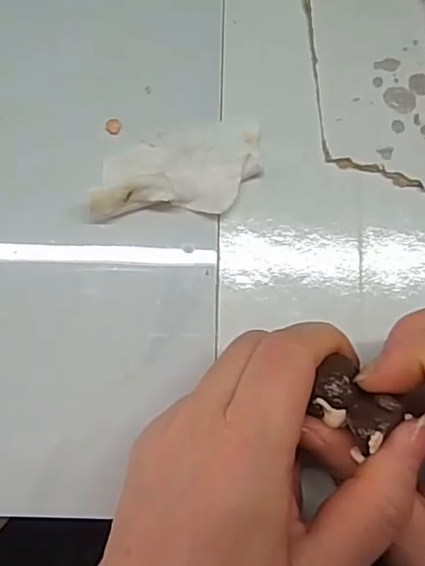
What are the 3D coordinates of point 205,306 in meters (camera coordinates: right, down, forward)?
(-0.003, 0.010, 0.251)

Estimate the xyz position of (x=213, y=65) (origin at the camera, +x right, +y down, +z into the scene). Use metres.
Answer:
(0.000, -0.102, 0.266)

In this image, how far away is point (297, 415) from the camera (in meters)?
0.188

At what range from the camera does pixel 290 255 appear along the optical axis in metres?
0.256

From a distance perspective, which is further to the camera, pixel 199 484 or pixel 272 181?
pixel 272 181

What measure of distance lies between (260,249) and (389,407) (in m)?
0.092

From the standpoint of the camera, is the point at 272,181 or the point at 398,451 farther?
the point at 272,181

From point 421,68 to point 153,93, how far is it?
126 millimetres

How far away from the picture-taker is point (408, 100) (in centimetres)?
26.5

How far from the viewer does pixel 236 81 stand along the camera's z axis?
0.265m

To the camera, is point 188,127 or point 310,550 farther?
point 188,127

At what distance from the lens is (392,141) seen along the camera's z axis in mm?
262

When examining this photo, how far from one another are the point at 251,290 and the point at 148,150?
78mm

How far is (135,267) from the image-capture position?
0.821ft

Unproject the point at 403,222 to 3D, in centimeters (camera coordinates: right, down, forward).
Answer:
(8.5, -2.7, 26.1)

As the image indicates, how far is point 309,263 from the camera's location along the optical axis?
0.256 m

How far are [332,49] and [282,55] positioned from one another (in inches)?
0.92

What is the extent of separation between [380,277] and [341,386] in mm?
76

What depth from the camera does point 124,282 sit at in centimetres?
25.0

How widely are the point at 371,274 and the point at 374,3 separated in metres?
0.130

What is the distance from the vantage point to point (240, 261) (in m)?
0.254
